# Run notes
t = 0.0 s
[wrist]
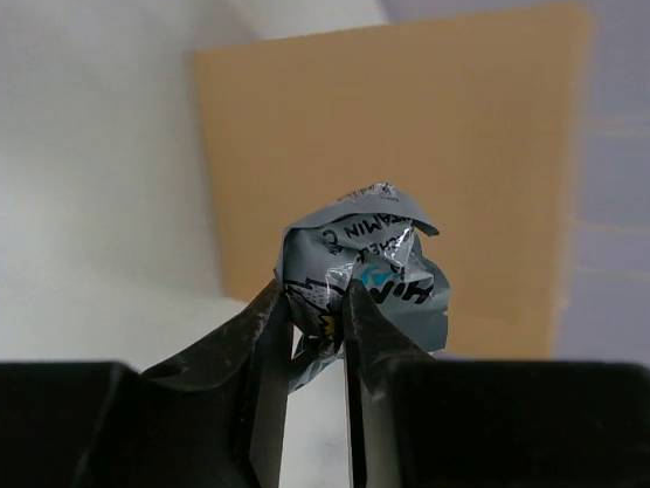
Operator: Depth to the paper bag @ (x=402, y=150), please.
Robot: 280 millimeters
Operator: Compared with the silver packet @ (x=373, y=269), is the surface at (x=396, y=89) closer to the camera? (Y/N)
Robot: N
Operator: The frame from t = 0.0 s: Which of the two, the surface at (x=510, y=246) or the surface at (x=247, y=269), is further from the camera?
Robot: the surface at (x=247, y=269)
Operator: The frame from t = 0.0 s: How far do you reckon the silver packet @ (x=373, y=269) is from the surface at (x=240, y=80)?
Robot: 233 millimeters
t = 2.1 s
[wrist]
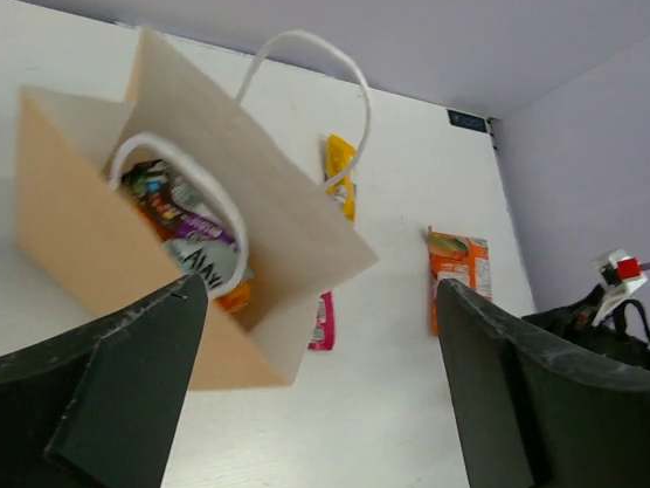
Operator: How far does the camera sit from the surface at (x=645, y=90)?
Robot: 715 millimeters
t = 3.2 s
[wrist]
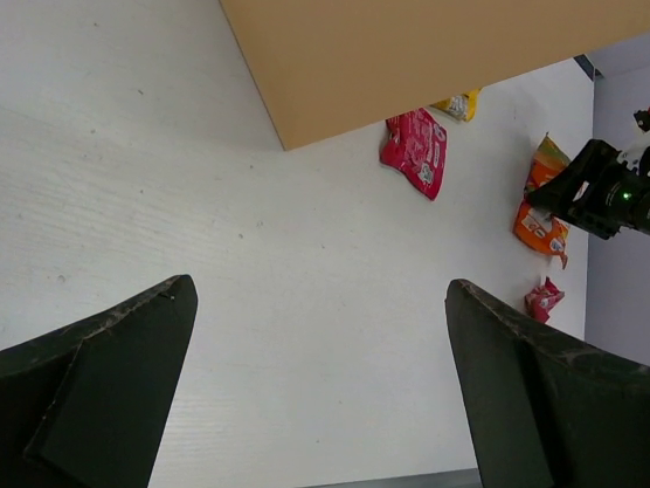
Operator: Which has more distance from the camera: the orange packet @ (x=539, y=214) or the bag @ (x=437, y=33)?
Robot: the orange packet
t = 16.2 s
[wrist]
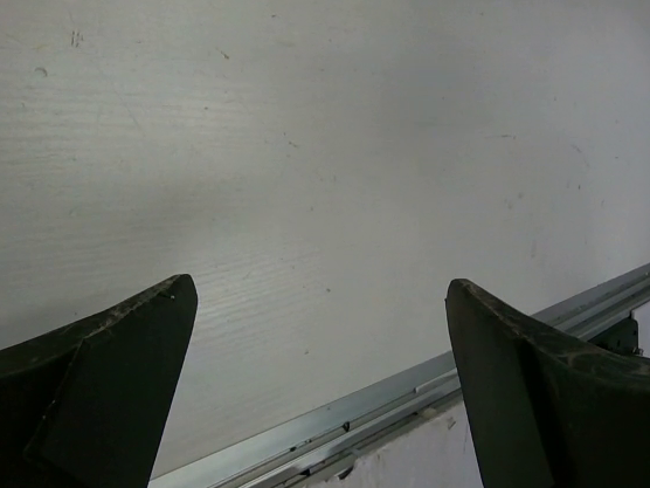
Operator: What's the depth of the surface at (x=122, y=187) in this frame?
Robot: 206 millimeters
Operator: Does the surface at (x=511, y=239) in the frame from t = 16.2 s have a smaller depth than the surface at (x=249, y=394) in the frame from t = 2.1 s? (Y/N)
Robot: Y
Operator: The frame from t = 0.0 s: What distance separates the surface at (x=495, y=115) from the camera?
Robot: 249 millimeters
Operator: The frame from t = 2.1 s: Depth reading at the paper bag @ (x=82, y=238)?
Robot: 304 millimeters
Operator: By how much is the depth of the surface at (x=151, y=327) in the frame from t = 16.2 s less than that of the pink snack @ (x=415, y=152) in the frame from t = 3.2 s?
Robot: 349 millimeters
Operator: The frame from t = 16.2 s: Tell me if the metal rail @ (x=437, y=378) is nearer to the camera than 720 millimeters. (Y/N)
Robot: Y
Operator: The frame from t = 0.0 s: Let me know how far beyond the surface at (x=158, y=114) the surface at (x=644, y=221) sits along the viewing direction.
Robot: 379 millimeters
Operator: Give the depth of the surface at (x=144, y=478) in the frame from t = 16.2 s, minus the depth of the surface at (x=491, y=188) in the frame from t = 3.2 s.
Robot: -473 millimeters
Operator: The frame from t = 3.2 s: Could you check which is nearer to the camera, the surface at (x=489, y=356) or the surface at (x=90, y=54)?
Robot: the surface at (x=489, y=356)
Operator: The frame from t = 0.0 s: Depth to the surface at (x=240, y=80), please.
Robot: 325 millimeters
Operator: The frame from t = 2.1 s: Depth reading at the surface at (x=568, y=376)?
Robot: 69 millimeters
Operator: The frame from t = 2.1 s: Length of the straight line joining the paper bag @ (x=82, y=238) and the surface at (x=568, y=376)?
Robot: 308 millimeters
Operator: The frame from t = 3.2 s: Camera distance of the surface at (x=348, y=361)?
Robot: 420 millimeters
